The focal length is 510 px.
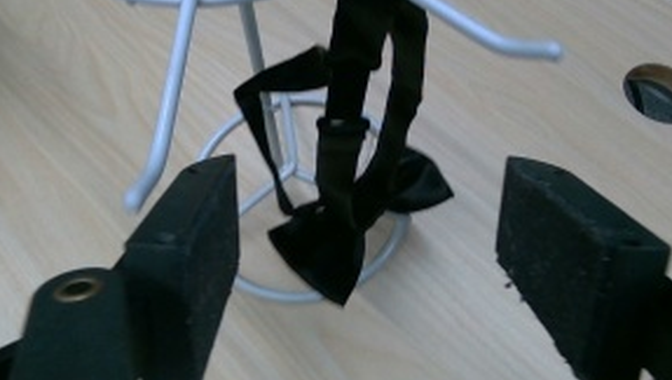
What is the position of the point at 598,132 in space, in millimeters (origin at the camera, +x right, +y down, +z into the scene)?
(170, -37, 331)

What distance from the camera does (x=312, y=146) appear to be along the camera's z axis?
331mm

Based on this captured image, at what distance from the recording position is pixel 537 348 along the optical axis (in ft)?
0.914

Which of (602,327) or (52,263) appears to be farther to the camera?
(52,263)

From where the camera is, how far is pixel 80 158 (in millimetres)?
330

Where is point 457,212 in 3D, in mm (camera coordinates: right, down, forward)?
(73, 13, 311)

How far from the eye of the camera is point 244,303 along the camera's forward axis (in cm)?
29.0

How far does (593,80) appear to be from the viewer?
348mm

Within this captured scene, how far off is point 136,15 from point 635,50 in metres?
0.368

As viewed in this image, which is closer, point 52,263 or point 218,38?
point 52,263

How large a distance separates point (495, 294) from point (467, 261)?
0.023 metres

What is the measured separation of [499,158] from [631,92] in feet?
0.371

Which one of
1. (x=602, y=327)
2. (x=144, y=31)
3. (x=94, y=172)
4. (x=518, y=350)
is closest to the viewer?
(x=602, y=327)

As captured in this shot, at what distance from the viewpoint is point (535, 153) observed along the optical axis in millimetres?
326

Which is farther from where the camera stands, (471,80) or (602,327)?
(471,80)

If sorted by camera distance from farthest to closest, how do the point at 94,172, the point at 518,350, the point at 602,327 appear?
the point at 94,172 → the point at 518,350 → the point at 602,327

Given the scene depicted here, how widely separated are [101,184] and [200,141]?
0.067 m

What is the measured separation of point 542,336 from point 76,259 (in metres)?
0.270

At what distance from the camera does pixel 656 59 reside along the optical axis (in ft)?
1.163

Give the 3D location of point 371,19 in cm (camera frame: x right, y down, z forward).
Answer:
(0.8, -4.0, 11.9)

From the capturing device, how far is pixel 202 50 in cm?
36.5

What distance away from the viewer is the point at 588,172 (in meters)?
0.320

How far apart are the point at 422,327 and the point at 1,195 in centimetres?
27.4
